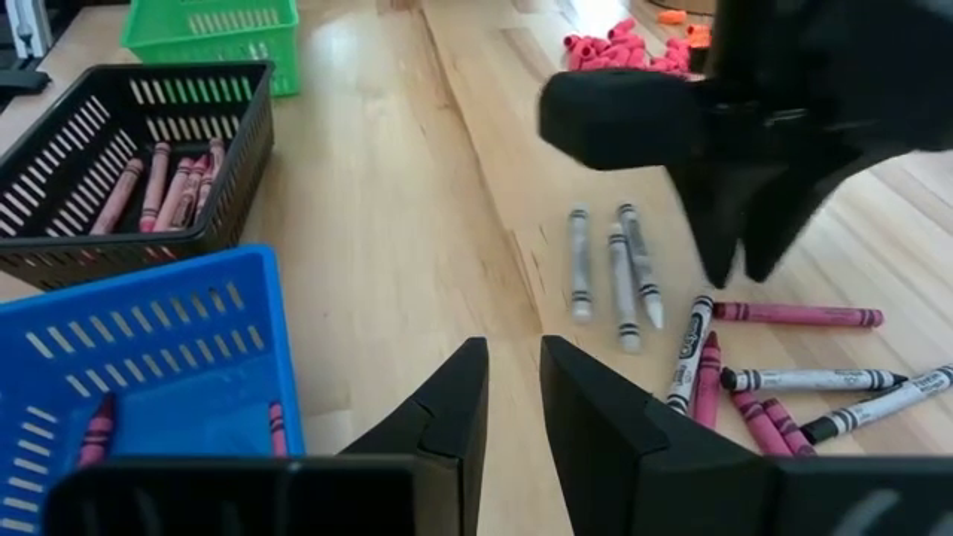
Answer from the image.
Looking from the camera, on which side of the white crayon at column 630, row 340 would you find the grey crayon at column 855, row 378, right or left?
right
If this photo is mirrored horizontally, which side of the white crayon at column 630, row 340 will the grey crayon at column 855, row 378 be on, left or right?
left
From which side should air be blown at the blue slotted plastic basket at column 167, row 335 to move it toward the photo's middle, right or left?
left
